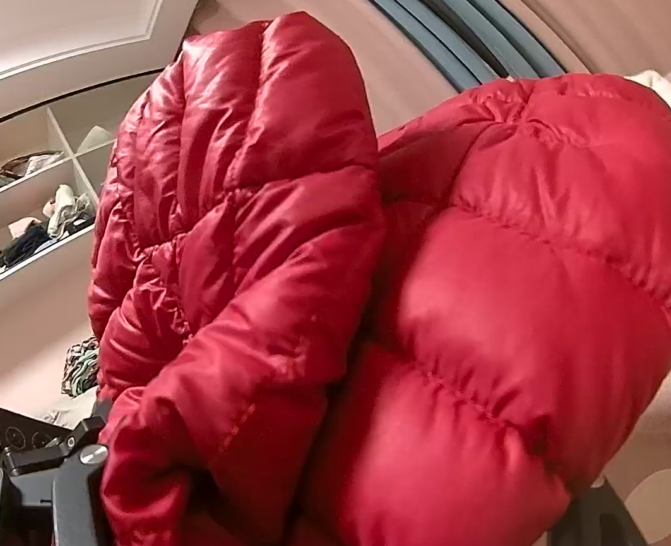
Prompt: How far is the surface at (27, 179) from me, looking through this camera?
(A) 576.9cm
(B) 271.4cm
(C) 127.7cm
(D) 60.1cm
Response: (C) 127.7cm

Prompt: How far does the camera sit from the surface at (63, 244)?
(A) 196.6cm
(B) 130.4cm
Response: (B) 130.4cm

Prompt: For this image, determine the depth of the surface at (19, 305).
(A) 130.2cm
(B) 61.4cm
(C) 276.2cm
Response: (A) 130.2cm

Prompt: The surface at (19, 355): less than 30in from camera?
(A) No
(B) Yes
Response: (A) No

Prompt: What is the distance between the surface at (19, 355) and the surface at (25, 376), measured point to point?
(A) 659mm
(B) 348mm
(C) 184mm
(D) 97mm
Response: (D) 97mm

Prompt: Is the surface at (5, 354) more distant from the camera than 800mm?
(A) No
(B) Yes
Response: (B) Yes

